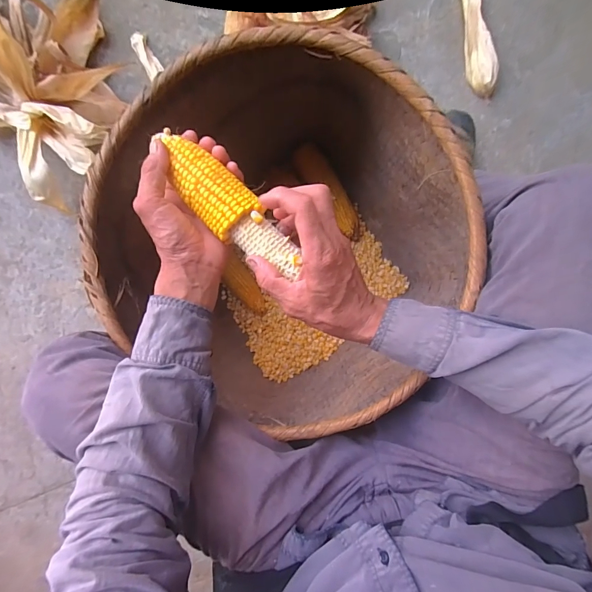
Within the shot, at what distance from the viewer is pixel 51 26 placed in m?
0.76

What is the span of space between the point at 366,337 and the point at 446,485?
0.20m

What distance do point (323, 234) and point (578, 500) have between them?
0.41 meters

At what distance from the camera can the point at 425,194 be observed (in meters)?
0.53

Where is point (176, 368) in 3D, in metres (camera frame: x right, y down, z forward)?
(-0.109, 0.067, 0.310)

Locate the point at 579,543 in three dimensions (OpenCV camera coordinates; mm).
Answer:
(304, 266, 345)

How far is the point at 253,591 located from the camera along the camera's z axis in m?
0.37

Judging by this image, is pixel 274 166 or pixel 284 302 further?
pixel 274 166

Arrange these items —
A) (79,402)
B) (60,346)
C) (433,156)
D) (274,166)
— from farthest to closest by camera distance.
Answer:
(274,166)
(433,156)
(60,346)
(79,402)

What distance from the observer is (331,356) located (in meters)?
0.73

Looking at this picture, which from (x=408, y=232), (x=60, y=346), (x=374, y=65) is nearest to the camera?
(x=60, y=346)

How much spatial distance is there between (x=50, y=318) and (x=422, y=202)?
0.85 m

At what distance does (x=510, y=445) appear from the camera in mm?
355

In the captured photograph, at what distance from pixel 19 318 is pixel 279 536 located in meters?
0.81

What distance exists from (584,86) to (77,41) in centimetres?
109.0

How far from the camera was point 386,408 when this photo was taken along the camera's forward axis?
399mm

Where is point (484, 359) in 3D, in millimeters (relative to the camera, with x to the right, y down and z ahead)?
(165, 56, 295)

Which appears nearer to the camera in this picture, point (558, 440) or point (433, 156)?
point (558, 440)

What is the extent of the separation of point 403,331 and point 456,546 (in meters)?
0.20

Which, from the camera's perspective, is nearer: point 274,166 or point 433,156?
point 433,156

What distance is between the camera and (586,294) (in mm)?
317

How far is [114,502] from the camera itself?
0.26 meters

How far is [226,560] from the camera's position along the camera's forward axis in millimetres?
355
